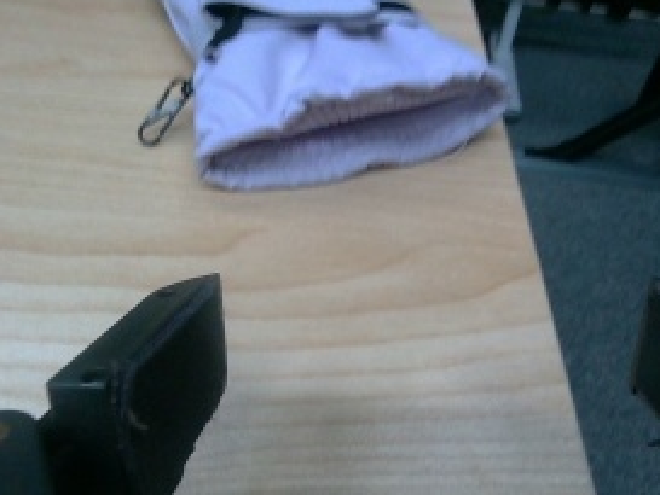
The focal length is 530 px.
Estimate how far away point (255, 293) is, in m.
0.153
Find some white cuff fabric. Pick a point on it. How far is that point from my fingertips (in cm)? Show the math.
Where the fingertips would meet: pixel (417, 312), depth ≈ 11.2 cm
White cuff fabric: pixel (339, 92), depth ≈ 17.3 cm
Forward = object depth − fingertip depth = 17.3 − 11.2 = 6.1 cm
Right of the fingertips ≈ -2.1 cm
Down from the fingertips ≈ -6.9 cm
Total distance = √(forward² + right² + down²) = √(6.1² + (-2.1)² + (-6.9)²) = 9.4 cm
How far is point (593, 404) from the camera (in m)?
0.821
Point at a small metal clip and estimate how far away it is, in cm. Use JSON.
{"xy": [160, 117], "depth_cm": 20.6}
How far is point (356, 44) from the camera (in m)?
0.195
